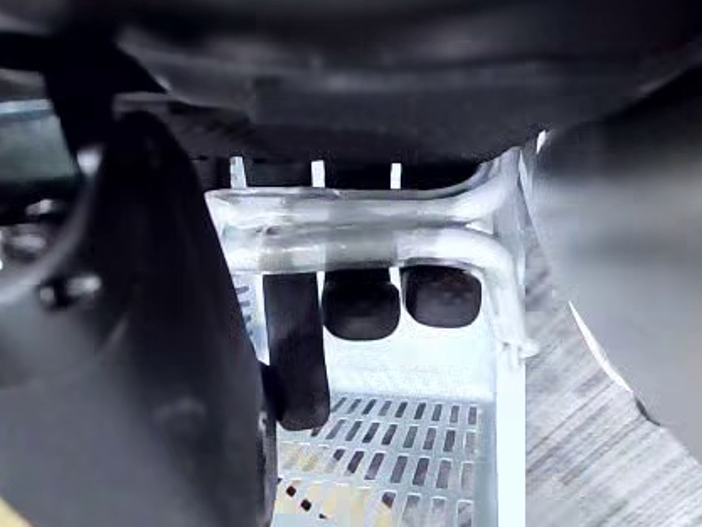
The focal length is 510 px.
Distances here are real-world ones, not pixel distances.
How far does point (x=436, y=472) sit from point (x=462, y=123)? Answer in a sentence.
A straight line from point (x=462, y=123) to point (x=436, y=472) would be 300 mm long.
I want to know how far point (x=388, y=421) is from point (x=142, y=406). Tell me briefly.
distance from point (x=388, y=421) to point (x=142, y=406) is roughly 323 mm
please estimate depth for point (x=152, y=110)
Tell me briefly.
Point (x=152, y=110) sits 61 mm from the camera.
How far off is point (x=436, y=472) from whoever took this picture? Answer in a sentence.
The estimated depth of point (x=436, y=472) from the camera is 319 mm.
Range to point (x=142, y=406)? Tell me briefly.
The depth of point (x=142, y=406) is 68 mm.
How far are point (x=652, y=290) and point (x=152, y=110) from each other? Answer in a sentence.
In the real scene, point (x=652, y=290) and point (x=152, y=110) are separated by 75 mm, point to point.
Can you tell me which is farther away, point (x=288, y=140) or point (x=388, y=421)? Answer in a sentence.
Comparing point (x=388, y=421) and point (x=288, y=140), the more distant object is point (x=388, y=421).
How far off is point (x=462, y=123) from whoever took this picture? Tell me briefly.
Measured from the camera, point (x=462, y=123) is 61 mm away.
